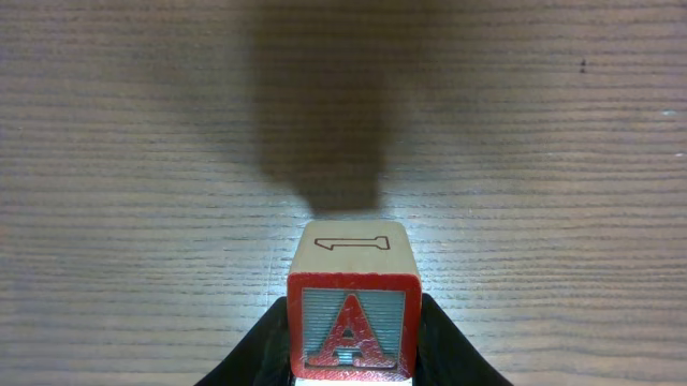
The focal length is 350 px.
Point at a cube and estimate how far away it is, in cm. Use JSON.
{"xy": [354, 291], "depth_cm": 7.6}
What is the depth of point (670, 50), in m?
0.120
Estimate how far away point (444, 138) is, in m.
0.126
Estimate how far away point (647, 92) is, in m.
0.124
